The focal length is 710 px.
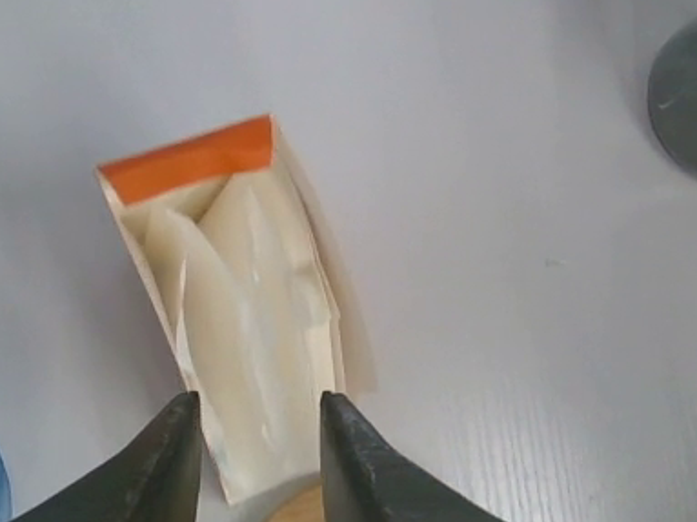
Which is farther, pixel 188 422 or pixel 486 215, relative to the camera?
pixel 486 215

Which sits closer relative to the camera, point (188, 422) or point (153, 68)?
point (188, 422)

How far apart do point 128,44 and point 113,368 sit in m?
0.153

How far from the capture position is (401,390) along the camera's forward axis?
33.4 centimetres

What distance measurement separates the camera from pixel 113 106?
32.9cm

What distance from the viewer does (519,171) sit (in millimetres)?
364

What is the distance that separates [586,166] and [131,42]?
0.752 ft

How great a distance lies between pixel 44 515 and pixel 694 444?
34.8cm

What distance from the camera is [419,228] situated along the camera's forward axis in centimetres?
34.9

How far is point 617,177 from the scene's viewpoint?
1.225ft

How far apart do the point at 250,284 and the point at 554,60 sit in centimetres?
23.1

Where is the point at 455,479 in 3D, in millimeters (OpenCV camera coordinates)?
(50, 102, 331)

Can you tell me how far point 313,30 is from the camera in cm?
35.5

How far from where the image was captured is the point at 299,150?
344 mm

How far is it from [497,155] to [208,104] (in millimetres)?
143

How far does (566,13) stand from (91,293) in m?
0.273

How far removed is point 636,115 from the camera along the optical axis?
0.381m

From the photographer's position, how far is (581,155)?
0.372 meters

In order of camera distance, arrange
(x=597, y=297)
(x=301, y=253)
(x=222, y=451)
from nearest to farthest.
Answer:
(x=301, y=253) < (x=222, y=451) < (x=597, y=297)

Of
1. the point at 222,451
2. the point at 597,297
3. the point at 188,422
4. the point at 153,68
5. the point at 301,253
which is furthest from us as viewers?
the point at 597,297

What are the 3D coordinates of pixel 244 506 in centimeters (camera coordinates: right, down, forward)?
(-4.7, 11.1, 30.9)

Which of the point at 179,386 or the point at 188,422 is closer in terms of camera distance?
the point at 188,422

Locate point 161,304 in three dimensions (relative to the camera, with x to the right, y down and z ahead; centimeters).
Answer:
(-5.7, 1.3, 21.3)
